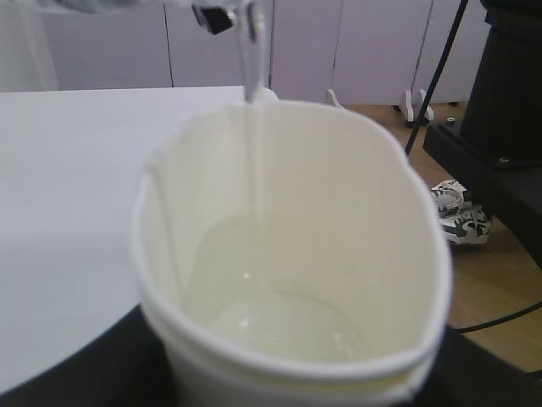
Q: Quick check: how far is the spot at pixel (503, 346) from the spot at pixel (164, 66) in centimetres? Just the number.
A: 139.8
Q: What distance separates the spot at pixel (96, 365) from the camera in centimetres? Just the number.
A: 6.5
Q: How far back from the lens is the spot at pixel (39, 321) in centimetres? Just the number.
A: 22.7
